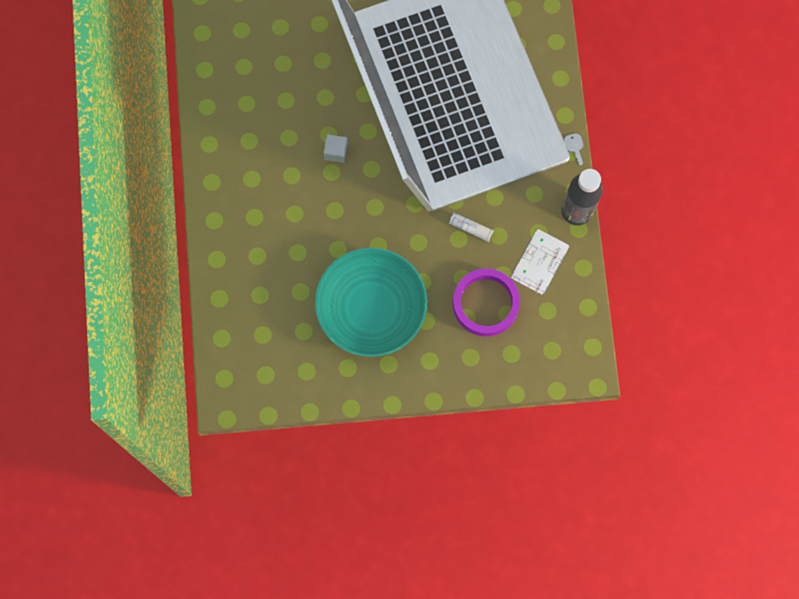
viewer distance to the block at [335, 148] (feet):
8
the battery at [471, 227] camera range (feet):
8
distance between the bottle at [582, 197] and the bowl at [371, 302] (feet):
1
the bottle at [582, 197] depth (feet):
7
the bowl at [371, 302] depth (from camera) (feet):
8
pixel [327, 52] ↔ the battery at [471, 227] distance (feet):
1
